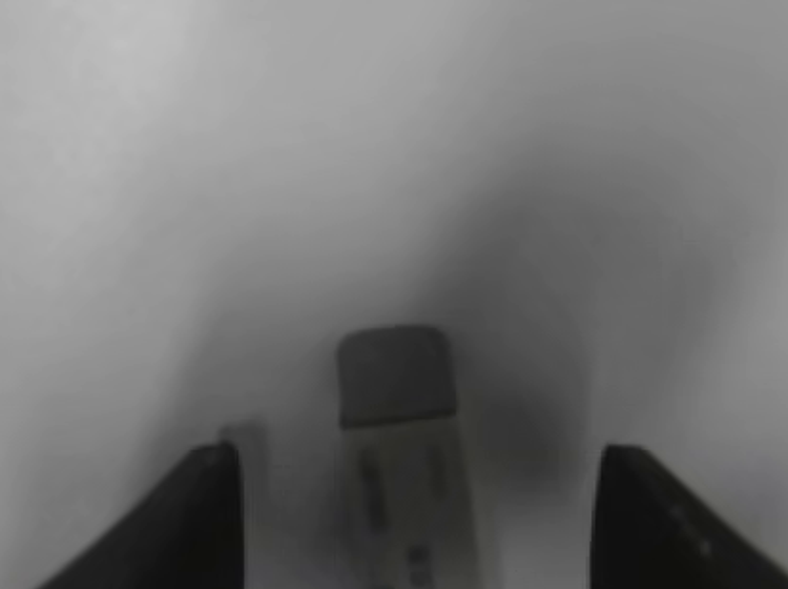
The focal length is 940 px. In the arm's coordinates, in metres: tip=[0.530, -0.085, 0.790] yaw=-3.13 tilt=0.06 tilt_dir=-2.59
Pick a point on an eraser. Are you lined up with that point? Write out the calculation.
Eraser: pixel (418, 567)
Where the gripper would land: (417, 542)
Offset right in the image ≈ -0.001 m
Offset up in the image ≈ 0.004 m
Image right, in the arm's axes = (cos(yaw), sin(yaw)) = (cos(-3.13), sin(-3.13)) = (-1.000, -0.012)
Image up, in the arm's axes = (-sin(yaw), cos(yaw)) = (0.012, -1.000)
Move = offset right × image right + offset up × image up = -0.001 × (-1.000, -0.012) + 0.004 × (0.012, -1.000) = (0.001, -0.004) m
New position = tip + move = (0.530, -0.085) + (0.001, -0.004) = (0.531, -0.089) m
Length of the move = √(0.001² + (-0.004)²) = 0.004 m
Lined up (within 0.02 m)? 0.004 < 0.02, so yes
